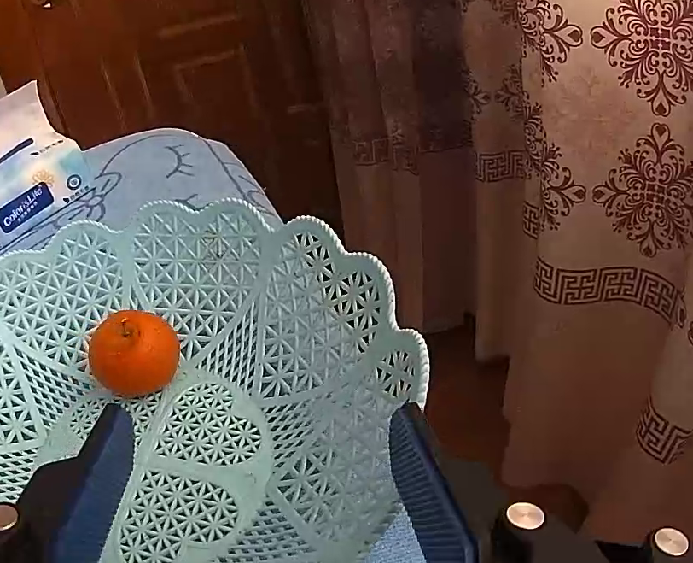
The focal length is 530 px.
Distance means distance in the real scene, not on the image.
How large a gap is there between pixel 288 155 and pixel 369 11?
60.5 centimetres

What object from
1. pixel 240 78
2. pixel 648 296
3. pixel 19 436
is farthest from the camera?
pixel 240 78

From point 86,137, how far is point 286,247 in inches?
46.85

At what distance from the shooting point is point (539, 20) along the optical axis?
1.414 ft

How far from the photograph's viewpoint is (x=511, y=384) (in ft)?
2.467

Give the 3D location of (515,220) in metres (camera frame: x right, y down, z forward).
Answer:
(0.283, -0.099, 0.841)

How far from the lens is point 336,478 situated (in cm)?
16.0

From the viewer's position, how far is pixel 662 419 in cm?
38.5

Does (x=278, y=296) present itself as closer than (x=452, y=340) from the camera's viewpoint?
Yes

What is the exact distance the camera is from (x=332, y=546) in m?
0.133

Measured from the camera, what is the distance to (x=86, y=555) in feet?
0.242

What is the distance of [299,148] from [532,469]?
918 mm

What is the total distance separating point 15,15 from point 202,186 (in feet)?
3.425

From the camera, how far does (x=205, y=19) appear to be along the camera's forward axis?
1071mm

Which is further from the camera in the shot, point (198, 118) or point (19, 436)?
point (198, 118)

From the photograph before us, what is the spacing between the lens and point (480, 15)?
0.677 metres

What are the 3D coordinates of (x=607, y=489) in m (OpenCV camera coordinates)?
(0.296, 0.223, 0.497)

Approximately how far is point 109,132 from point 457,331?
956 millimetres

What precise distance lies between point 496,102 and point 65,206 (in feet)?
2.072

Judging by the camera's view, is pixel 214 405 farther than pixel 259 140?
No

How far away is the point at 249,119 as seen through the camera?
1.229 metres

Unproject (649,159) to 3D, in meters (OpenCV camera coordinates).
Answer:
(0.314, -0.121, 0.461)

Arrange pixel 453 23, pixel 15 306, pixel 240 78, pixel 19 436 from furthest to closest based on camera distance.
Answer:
1. pixel 240 78
2. pixel 453 23
3. pixel 15 306
4. pixel 19 436
